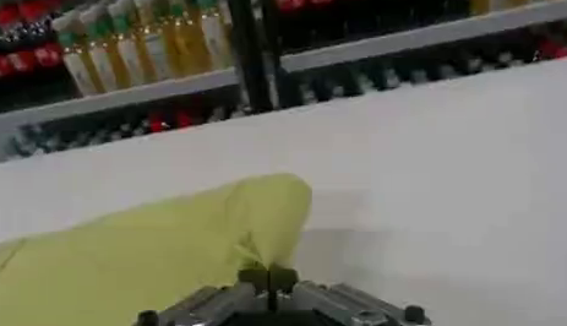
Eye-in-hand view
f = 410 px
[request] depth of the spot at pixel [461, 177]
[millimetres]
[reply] 319 mm.
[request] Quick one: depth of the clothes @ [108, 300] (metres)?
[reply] 0.248 m.
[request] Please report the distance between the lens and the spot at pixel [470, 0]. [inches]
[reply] 36.8 in.
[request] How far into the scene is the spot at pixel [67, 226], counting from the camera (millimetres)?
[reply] 359 mm.
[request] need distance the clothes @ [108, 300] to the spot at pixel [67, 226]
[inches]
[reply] 5.7 in.
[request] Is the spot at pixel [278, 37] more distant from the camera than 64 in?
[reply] No.
